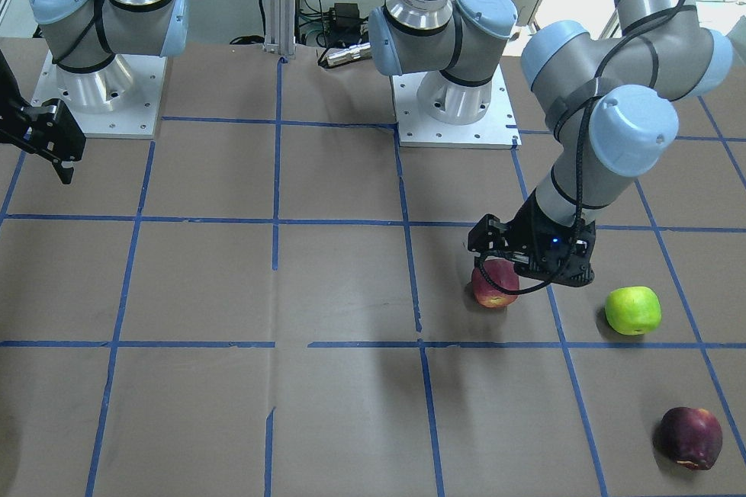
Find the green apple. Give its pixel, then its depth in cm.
(629, 310), 84.0 cm
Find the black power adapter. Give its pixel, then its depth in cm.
(343, 30), 222.4 cm
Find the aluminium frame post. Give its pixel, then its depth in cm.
(278, 33), 114.9 cm
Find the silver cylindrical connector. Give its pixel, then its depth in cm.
(352, 52), 117.6 cm
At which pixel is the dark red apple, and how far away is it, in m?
(692, 437), 0.746 m
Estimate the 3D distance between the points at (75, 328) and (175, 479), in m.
0.295
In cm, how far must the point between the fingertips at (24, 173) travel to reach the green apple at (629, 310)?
86.9
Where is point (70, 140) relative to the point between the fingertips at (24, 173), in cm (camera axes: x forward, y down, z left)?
-5.9, -2.1, -7.7
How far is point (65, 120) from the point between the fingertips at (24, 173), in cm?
10.9
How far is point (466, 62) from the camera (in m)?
0.973
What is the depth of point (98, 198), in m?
0.984
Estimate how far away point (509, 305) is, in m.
0.899
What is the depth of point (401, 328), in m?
0.874
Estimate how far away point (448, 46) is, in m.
0.939
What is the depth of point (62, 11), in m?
0.887
